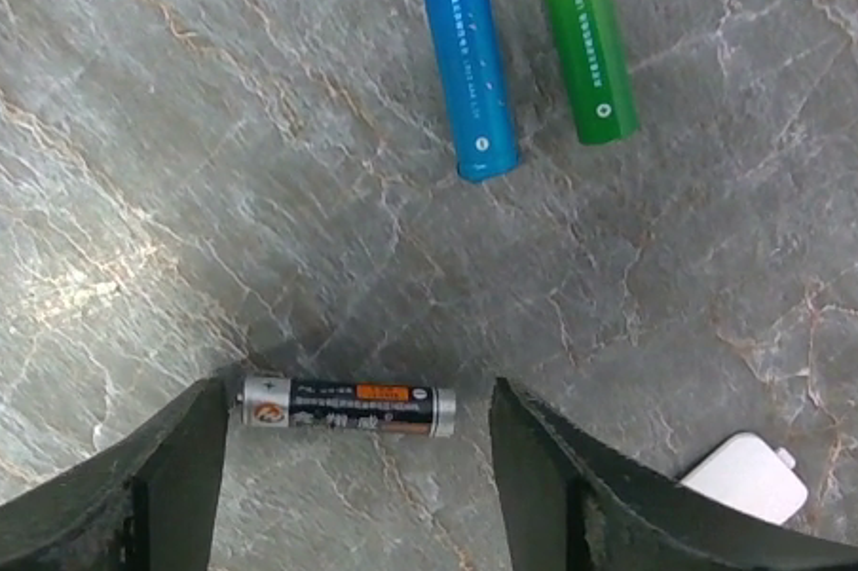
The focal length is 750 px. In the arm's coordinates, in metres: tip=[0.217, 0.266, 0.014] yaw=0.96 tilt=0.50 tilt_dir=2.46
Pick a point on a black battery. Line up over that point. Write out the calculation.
Black battery: pixel (348, 406)
Spot straight below the gripper: (355, 393)
Error right in the picture ≈ -0.001 m
Error up in the picture ≈ -0.002 m
Picture right, in the arm's axes = (cos(yaw), sin(yaw)) = (cos(0.96), sin(0.96)) = (0.574, 0.819)
Picture up, in the arm's axes = (-sin(yaw), cos(yaw)) = (-0.819, 0.574)
Move = error right · picture right + error up · picture up = -0.001 · (0.574, 0.819) + (-0.002) · (-0.819, 0.574) = (0.001, -0.002) m
Target = tip + move = (0.217, 0.266) + (0.001, -0.002) = (0.218, 0.264) m
Distance to move = √(0.001² + (-0.002)²) = 0.002 m
Lined up before moving (within 0.02 m)? 0.002 < 0.02, so yes
